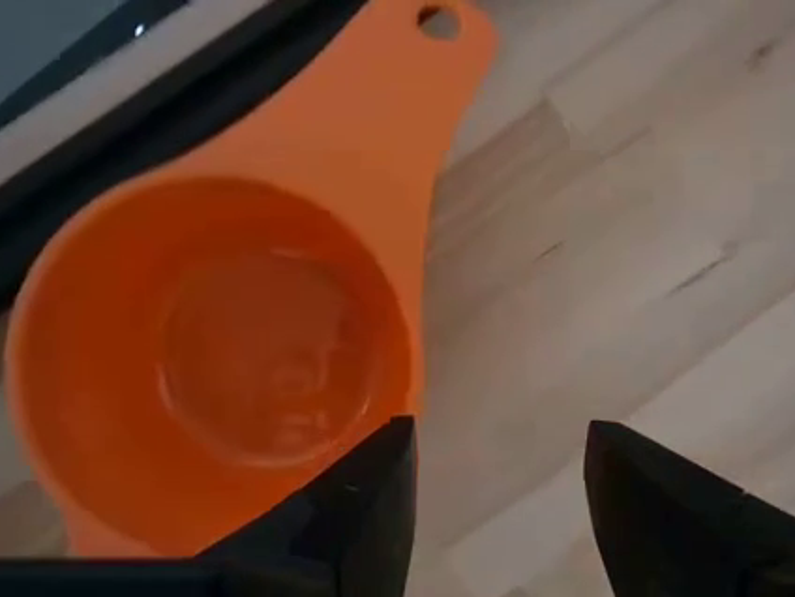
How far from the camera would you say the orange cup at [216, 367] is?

Approximately 0.168 m.

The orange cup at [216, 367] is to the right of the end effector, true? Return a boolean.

false

